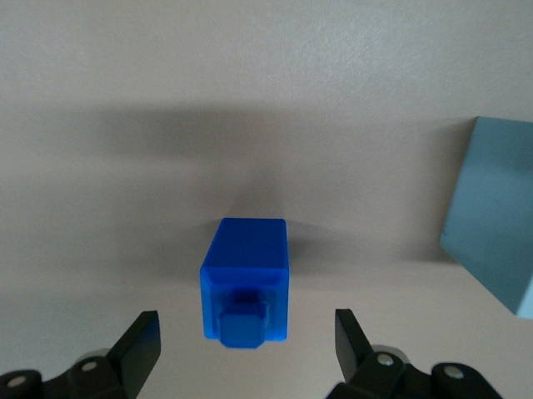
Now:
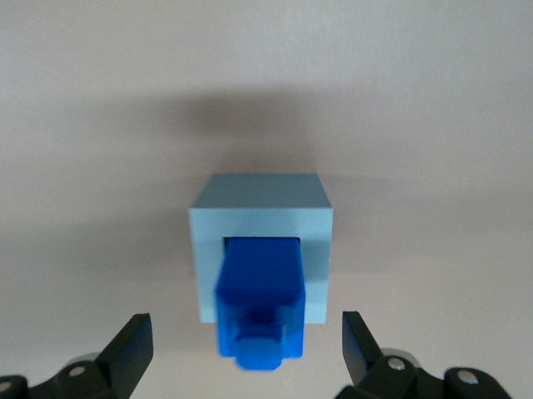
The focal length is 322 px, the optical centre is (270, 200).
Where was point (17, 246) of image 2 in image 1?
[171, 197]
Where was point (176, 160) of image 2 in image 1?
[437, 89]
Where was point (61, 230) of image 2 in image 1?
[241, 179]
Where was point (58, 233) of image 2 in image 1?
[237, 182]
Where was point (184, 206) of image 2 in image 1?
[427, 157]
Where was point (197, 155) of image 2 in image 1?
[470, 84]
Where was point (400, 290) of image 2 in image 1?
out of view
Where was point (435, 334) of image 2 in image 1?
out of view
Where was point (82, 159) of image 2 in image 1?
[304, 74]
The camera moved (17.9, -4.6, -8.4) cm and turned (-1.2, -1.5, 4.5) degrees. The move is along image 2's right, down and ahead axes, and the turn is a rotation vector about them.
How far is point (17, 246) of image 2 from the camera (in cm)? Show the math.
Same point in image 1: (171, 197)
Lens distortion: small
Corrected for the turn = (171, 197) rotated by (1.2, 1.5, -4.5) degrees = (180, 198)
Parallax in x = 180 - 17 = 163 px
Pixels from centre = 180 - 270 = -90 px
Depth = (focal length * move right - pixels from centre * move ahead) / parallax = (322 * 17.9 - (-90) * (-8.4)) / 163 = (5763.8 - 756) / 163 = 5007.8 / 163 = 30.7 cm
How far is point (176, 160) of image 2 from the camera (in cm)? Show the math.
Same point in image 1: (437, 89)
Lens distortion: small
Corrected for the turn = (437, 89) rotated by (1.2, 1.5, -4.5) degrees = (439, 66)
Parallax in x = 439 - 176 = 263 px
Pixels from centre = 439 - 270 = 169 px
Depth = (focal length * move right - pixels from centre * move ahead) / parallax = (322 * 17.9 - 169 * (-8.4)) / 263 = (5763.8 - (-1419.6)) / 263 = 7183.4 / 263 = 27.3 cm
